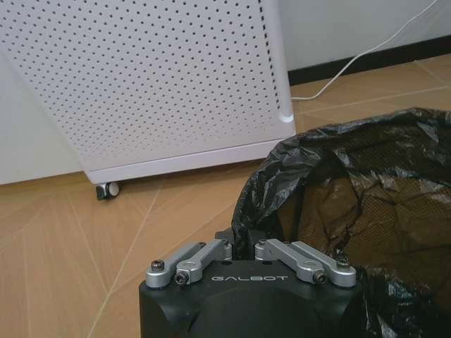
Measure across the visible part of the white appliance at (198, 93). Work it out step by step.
Real size: about 54.8 cm
Opposite edges: (34, 93), (289, 93)
Size in pixels = 289 - 34 = 255 px
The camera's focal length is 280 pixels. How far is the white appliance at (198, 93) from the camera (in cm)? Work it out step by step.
Depth = focal length * real size / size in pixels = 280 * 54.8 / 255 = 60.2 cm
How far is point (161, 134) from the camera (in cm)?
63.0
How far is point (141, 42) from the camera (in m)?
0.507
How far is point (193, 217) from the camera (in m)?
0.643
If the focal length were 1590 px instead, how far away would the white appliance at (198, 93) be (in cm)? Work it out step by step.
Depth = focal length * real size / size in pixels = 1590 * 54.8 / 255 = 341.7 cm
